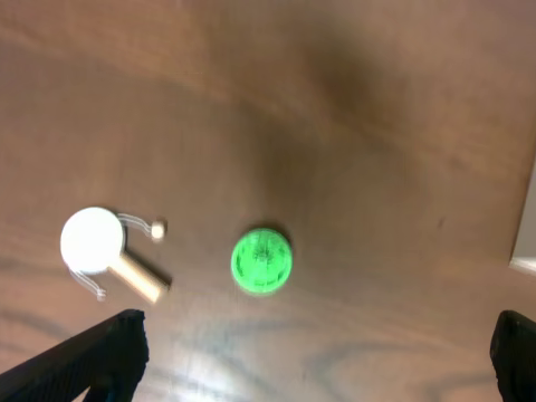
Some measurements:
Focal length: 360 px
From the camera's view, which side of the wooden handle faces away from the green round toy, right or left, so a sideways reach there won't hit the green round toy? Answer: left
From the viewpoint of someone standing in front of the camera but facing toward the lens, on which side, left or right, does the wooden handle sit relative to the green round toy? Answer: right
